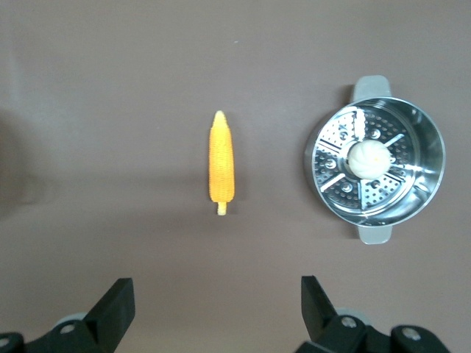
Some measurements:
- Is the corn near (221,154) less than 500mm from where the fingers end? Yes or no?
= Yes
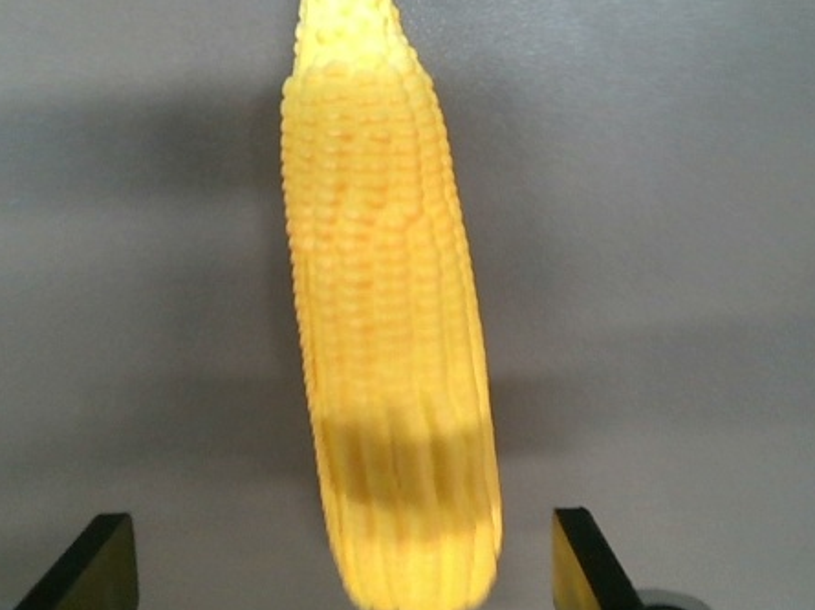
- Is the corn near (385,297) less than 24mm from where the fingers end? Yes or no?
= No
